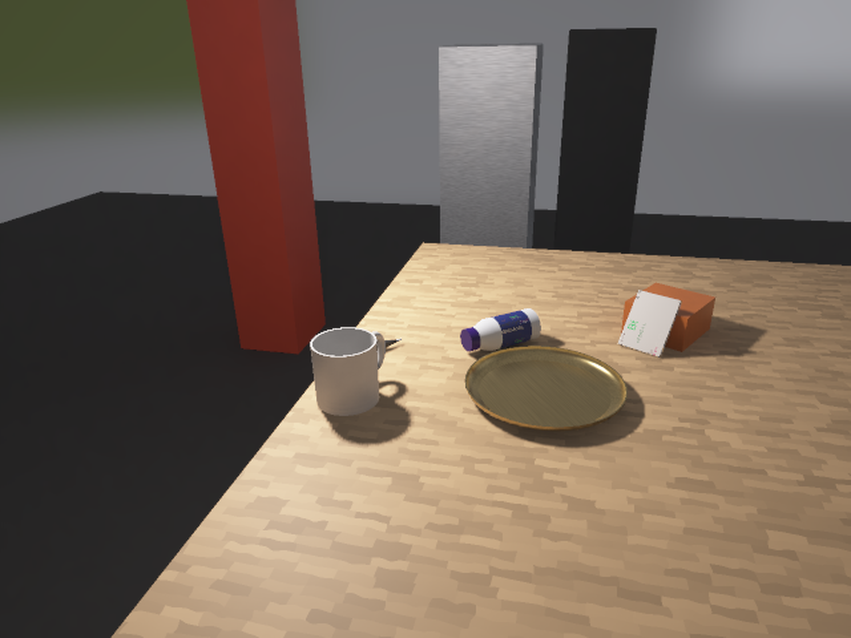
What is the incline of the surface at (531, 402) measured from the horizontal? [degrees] 0
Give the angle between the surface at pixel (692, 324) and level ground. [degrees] 89
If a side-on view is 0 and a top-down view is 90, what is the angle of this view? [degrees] 24
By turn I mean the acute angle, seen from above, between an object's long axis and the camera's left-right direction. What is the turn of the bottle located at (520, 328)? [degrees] 28
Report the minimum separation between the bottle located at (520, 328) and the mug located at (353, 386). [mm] 113
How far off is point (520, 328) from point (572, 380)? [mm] 108
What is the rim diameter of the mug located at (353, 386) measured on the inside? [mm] 69
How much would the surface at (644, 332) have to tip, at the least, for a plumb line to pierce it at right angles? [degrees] 55
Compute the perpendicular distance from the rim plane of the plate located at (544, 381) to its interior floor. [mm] 13
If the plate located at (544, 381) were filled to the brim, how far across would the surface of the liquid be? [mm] 181
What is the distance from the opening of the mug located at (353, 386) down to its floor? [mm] 71
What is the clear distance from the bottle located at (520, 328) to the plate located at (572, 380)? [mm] 15
